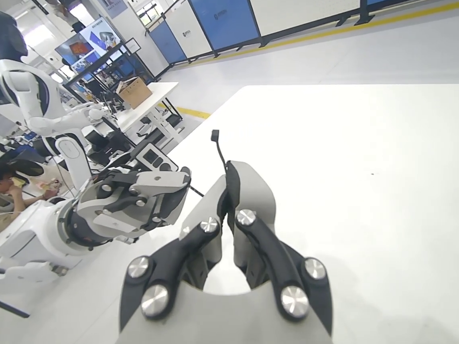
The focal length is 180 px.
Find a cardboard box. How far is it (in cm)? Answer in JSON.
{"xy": [133, 90], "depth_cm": 148.6}
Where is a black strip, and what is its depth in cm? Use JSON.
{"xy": [40, 6], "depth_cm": 293.7}
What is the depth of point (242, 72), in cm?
251.4
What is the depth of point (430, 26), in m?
1.35
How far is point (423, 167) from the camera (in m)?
0.25
